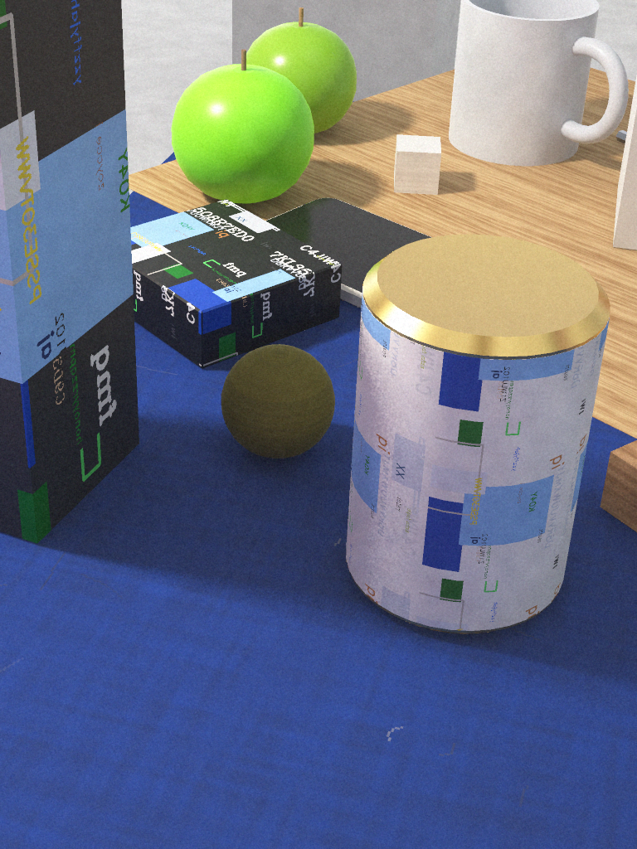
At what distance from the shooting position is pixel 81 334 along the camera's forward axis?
46.1 cm

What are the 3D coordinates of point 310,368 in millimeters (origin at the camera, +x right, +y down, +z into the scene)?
(-3, -20, 500)

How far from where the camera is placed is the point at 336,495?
50.1 centimetres

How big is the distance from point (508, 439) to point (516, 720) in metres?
0.086

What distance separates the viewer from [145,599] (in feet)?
1.472

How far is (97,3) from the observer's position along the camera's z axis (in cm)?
41.8

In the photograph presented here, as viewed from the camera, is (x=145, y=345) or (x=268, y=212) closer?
(x=145, y=345)

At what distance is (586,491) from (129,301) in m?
0.182

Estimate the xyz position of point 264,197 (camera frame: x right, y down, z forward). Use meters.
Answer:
(-0.028, -0.116, 0.696)

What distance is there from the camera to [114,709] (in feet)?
1.335

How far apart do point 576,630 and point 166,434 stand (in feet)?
0.586

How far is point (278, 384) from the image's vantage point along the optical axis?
1.616ft

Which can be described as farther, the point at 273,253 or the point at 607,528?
the point at 273,253

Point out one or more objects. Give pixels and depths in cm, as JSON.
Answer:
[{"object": "can", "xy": [471, 429], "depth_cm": 39.3}, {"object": "mug", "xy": [530, 80], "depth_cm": 74.3}]

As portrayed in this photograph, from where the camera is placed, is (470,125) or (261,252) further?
(470,125)

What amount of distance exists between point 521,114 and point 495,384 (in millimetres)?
407

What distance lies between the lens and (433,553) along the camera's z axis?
420mm

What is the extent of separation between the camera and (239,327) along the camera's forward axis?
575 millimetres
